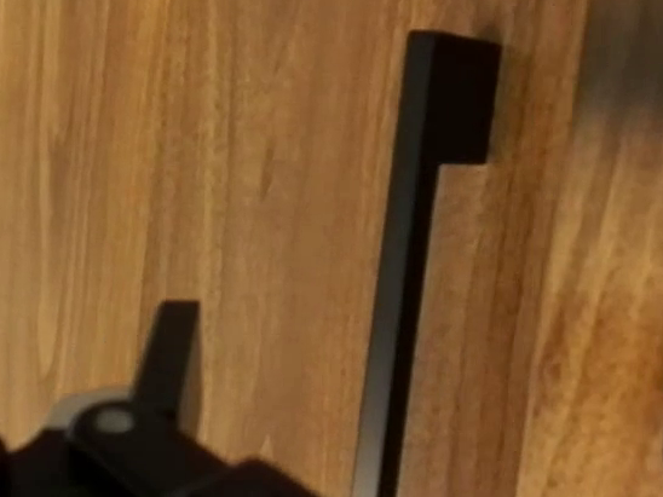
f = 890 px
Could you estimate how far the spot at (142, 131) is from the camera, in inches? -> That's 14.4 in.
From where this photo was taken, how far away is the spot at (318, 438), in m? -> I'd say 0.307 m.
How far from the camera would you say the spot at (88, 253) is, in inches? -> It's about 15.4 in away.
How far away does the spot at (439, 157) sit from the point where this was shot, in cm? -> 24.5 cm.
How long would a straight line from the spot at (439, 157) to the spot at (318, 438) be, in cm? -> Approximately 11.5 cm.
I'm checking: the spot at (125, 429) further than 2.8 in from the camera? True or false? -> True.
